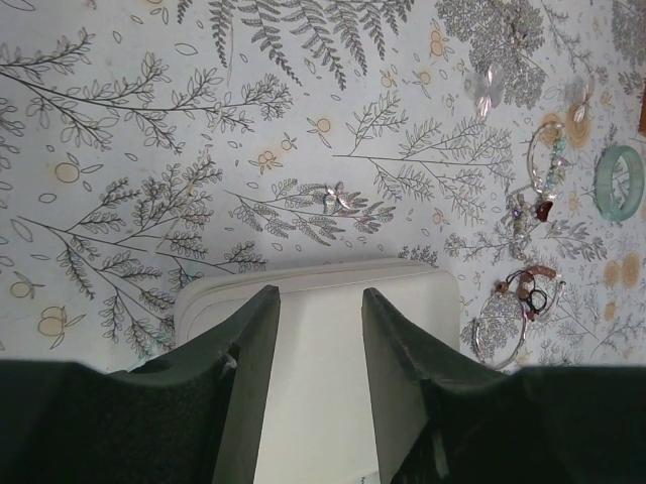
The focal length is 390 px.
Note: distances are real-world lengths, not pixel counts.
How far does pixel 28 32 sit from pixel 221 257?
0.416 feet

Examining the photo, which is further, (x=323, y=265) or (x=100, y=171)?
(x=323, y=265)

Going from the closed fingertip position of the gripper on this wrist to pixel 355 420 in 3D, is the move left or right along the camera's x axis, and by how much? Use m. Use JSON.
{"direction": "right", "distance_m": 0.019}

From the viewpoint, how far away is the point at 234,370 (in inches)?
3.22

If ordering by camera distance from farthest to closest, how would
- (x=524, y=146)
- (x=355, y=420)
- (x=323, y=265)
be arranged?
1. (x=524, y=146)
2. (x=323, y=265)
3. (x=355, y=420)

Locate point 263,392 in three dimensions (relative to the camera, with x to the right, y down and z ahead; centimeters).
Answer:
(-1.9, 4.5, 12.1)

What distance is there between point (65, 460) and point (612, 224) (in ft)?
1.59

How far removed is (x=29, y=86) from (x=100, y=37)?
3.7 centimetres

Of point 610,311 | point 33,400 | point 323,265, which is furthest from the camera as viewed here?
point 610,311

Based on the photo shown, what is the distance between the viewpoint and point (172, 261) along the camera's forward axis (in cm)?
19.8

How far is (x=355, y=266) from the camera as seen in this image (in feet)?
0.76

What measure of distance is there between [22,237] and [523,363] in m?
0.37

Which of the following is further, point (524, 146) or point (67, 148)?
point (524, 146)

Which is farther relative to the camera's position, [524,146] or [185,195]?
[524,146]

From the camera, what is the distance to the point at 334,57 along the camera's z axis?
0.23 m

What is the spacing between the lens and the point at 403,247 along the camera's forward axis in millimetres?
268

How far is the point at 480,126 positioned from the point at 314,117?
0.464 feet

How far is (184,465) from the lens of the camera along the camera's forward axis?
0.203ft

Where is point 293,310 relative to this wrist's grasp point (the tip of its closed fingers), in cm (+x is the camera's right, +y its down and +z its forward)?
(-1.1, 1.0, 2.8)

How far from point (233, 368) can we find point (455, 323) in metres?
0.18

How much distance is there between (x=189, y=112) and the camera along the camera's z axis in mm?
196

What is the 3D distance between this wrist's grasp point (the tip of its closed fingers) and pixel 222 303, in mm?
42

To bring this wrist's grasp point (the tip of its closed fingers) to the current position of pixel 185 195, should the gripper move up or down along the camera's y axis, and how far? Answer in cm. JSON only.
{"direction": "up", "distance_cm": 4.5}

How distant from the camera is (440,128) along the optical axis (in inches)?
10.87

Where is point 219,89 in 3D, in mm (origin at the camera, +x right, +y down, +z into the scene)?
(-55, -82, 202)

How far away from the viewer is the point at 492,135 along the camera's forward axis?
0.30 metres

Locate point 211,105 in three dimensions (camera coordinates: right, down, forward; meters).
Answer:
(-0.058, -0.073, 0.201)
